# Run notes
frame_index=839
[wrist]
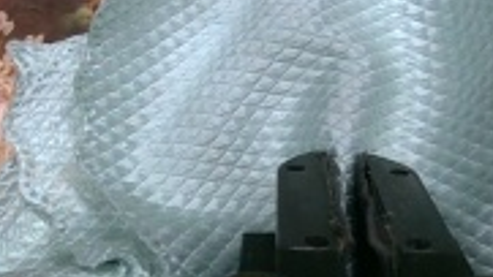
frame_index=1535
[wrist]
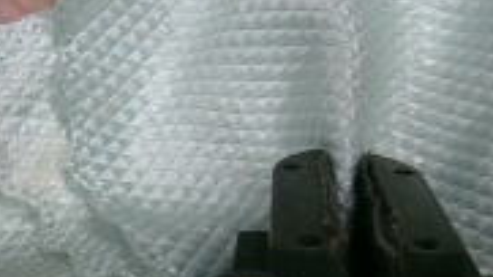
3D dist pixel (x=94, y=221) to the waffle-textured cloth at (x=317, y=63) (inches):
1.9
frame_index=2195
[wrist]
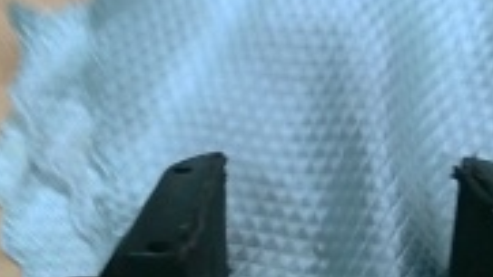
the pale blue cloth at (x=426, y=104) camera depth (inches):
4.4
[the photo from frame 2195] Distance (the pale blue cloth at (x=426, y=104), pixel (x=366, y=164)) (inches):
0.7
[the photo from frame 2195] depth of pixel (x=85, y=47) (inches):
4.9
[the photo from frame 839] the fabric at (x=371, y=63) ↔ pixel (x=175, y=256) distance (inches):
1.9
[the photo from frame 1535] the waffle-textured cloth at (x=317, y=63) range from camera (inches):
3.9
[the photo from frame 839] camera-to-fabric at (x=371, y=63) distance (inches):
4.1
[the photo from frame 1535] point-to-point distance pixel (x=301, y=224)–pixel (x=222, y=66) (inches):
1.5
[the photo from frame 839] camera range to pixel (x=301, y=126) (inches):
3.9
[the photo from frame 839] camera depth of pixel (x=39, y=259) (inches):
4.0
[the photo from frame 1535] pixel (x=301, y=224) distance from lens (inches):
3.0
